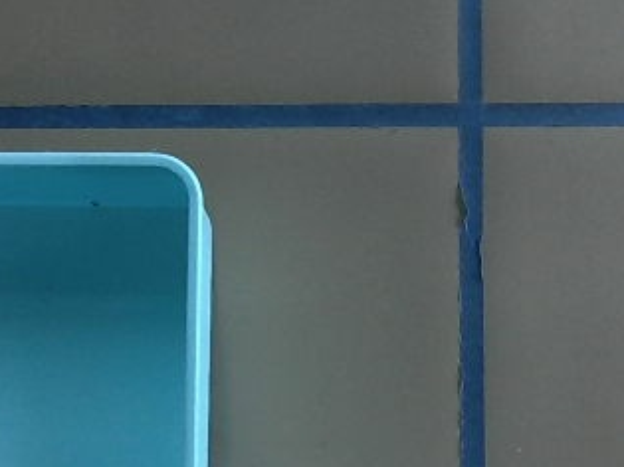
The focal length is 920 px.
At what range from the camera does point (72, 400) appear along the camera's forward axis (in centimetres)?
39.0

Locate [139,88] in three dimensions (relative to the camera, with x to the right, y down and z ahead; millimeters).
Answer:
(-75, -63, 396)

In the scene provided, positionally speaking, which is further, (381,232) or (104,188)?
(381,232)

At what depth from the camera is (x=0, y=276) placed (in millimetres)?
392

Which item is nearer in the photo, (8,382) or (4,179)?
(4,179)

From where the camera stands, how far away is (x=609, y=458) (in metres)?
0.389

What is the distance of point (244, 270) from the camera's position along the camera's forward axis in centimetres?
39.3

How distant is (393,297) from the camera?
39.2 centimetres

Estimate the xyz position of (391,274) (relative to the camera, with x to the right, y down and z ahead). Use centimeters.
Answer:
(3.4, 1.7, 39.2)

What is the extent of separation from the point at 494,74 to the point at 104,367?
0.209 m

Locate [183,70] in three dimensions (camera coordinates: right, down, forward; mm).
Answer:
(-56, -71, 396)

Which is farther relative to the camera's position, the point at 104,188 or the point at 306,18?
the point at 306,18

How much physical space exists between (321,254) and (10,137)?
0.144 meters

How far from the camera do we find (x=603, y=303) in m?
0.391

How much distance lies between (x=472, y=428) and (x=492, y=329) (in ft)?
0.140

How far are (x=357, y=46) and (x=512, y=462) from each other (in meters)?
0.189

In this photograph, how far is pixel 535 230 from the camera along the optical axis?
1.287 feet

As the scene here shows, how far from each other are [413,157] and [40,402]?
190 millimetres

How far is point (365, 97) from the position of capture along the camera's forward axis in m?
0.395

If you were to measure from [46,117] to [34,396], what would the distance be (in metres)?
0.120

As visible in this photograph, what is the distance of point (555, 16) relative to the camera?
1.296 feet
